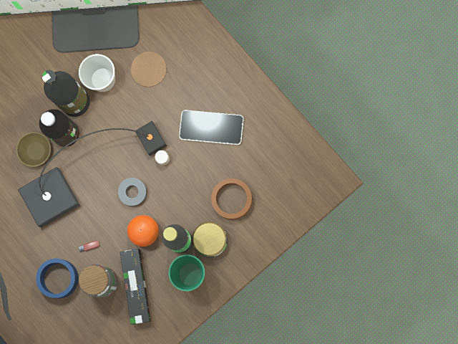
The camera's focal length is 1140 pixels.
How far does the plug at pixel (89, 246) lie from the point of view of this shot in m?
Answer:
The photo places the plug at pixel (89, 246) at a depth of 2.8 m.
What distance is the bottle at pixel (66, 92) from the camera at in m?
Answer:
The photo places the bottle at pixel (66, 92) at a depth of 2.7 m.
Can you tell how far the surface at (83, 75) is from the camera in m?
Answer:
The surface at (83, 75) sits 2.8 m from the camera.
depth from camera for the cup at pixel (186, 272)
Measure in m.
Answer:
In this image, the depth of the cup at pixel (186, 272) is roughly 2.8 m.
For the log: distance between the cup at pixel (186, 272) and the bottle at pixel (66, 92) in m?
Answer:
The cup at pixel (186, 272) and the bottle at pixel (66, 92) sit about 0.5 m from each other.
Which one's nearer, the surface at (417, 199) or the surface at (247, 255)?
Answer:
Between the surface at (417, 199) and the surface at (247, 255), the lens is nearest to the surface at (247, 255).
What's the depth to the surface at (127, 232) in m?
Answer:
The range from the camera to the surface at (127, 232) is 2.8 m.
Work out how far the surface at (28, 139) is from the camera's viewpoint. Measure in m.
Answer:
The surface at (28, 139) sits 2.8 m from the camera.
